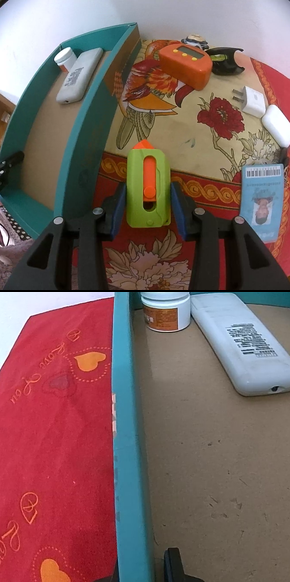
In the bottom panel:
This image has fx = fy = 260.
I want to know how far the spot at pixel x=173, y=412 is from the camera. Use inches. Approximately 6.7 in
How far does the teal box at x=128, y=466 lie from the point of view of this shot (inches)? Approximately 3.8 in
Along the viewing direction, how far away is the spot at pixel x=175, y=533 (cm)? Approximately 12.8 cm
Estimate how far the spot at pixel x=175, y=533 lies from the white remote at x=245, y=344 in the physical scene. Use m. Approximately 0.148 m
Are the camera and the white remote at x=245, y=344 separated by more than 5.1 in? Yes
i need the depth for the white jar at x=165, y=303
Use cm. Approximately 20.2 cm
